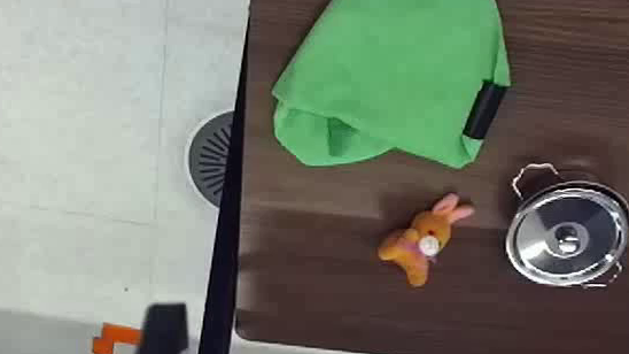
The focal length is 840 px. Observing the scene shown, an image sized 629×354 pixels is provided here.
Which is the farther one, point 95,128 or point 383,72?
point 95,128

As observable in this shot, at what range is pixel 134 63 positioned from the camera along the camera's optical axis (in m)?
1.471

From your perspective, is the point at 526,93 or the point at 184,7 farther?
the point at 184,7

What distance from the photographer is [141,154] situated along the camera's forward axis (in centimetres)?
156.5

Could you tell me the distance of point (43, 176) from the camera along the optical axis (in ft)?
5.254

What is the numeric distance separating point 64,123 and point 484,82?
1.045 metres

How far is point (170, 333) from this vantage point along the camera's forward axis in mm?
139

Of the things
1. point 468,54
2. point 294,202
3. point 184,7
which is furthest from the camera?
point 184,7

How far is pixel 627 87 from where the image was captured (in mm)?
684

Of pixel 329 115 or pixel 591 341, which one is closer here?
pixel 329 115

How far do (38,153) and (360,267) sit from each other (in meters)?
0.974

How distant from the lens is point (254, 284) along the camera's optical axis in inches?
32.06

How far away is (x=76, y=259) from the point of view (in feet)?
5.564

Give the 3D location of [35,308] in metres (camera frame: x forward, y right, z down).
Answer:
(1.773, -0.602, 0.283)

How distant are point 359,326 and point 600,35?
351mm

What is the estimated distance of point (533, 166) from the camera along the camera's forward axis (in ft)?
2.379

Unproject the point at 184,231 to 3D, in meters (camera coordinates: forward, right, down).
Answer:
(1.645, -0.257, 0.108)

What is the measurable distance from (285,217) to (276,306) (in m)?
0.105

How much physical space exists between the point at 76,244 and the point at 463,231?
43.56 inches

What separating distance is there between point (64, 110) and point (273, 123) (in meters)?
0.909

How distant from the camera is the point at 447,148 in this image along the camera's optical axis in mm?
711

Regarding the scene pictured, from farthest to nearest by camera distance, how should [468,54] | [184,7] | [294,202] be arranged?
[184,7] > [294,202] > [468,54]

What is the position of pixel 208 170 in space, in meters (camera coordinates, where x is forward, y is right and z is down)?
(1.558, -0.198, -0.011)
